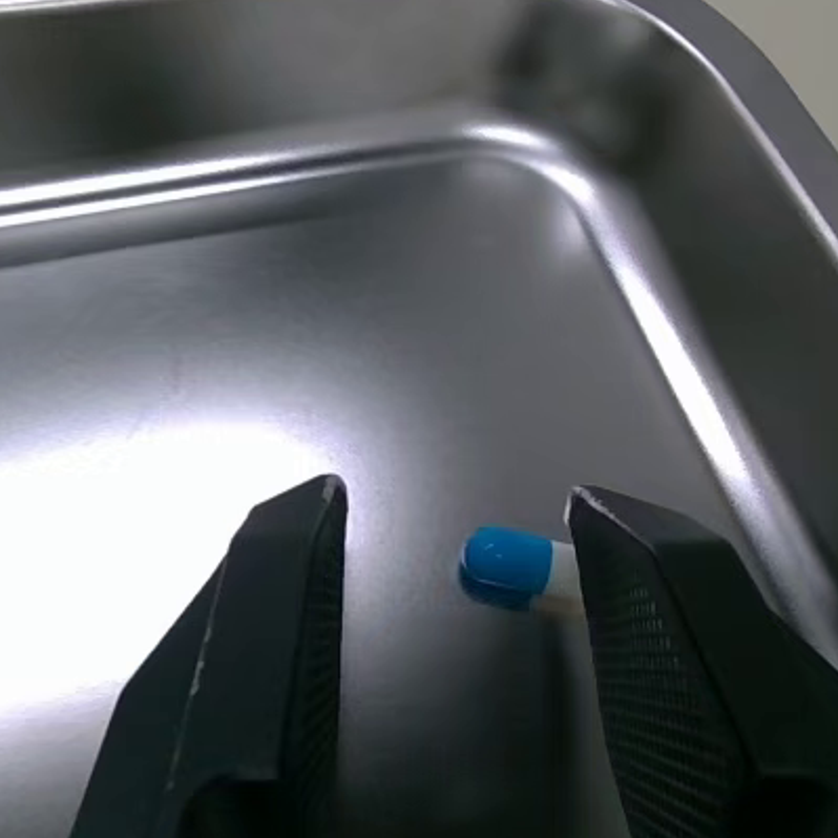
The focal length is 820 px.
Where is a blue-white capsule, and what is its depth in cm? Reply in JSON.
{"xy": [511, 563], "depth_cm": 10.7}
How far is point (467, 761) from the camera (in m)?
0.098
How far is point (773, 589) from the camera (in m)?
0.113
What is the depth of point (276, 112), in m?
0.130
